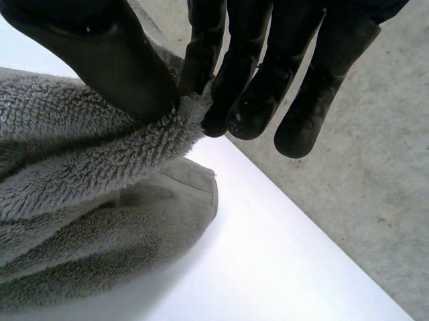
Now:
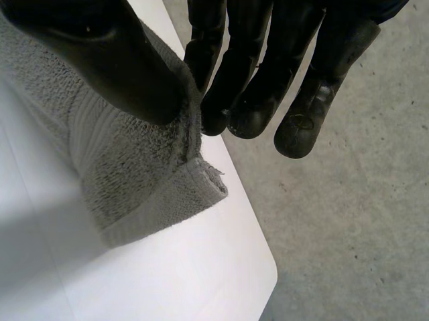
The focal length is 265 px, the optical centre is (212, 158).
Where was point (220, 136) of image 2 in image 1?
[277, 188]
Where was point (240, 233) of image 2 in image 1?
[368, 307]
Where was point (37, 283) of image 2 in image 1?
out of view
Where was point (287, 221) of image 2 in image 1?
[411, 264]
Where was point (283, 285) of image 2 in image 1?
out of view
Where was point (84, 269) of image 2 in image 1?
out of view
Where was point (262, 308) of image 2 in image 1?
out of view
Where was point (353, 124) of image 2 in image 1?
out of view
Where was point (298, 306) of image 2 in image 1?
out of view
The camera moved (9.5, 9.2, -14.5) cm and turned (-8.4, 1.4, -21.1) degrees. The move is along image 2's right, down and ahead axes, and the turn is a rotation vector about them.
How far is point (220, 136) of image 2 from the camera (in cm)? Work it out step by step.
In image 1: (277, 188)
Lens distortion: small
With the camera's turn undone = (277, 188) rotated by (8.4, -1.4, 21.1) degrees = (262, 170)
Disparity in x = 262 - 220 = 42 px
Pixels from centre = 262 - 212 = 50 px
Depth = (focal length · move right - pixels from centre · move ahead) / disparity = (265 · 9.5 - 50 · (-14.5)) / 42 = (2517.5 - (-725)) / 42 = 3242.5 / 42 = 77.2 cm
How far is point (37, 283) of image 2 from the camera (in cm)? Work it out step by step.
In image 1: out of view, so can't triangulate
Depth ≈ 28.1 cm
